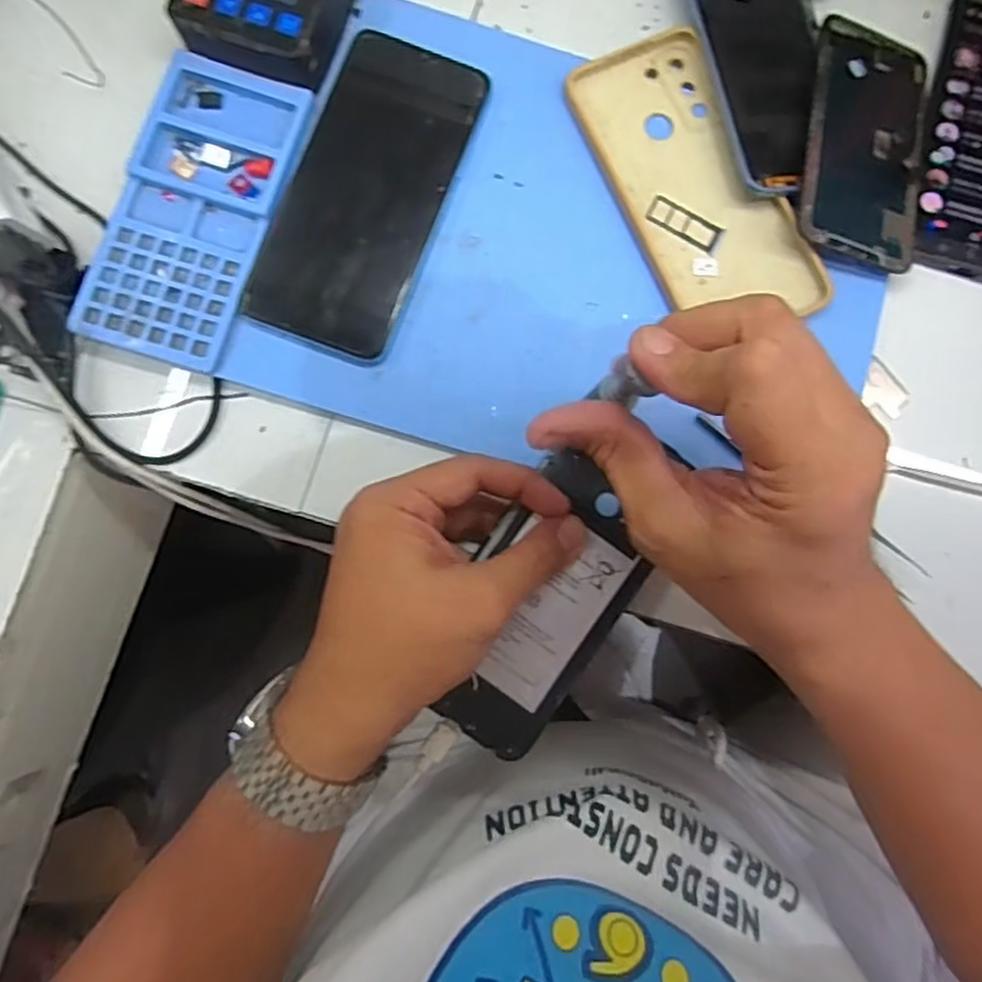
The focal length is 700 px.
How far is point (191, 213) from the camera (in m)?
0.338
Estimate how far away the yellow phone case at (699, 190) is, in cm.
36.6
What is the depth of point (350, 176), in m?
0.346
